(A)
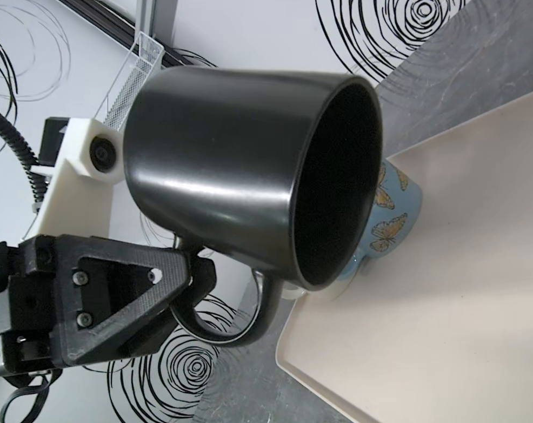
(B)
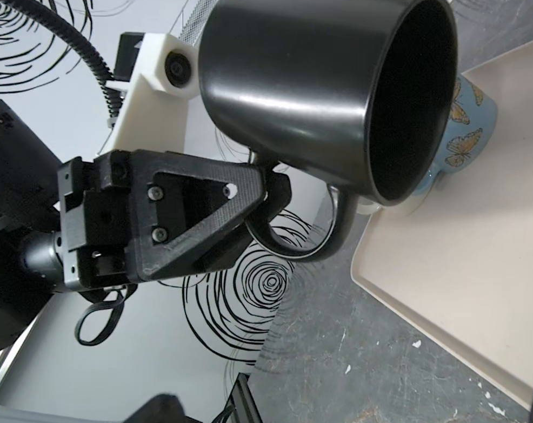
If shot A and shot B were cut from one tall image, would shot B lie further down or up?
Down.

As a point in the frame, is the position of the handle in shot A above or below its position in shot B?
Below.

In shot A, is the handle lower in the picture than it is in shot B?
Yes.

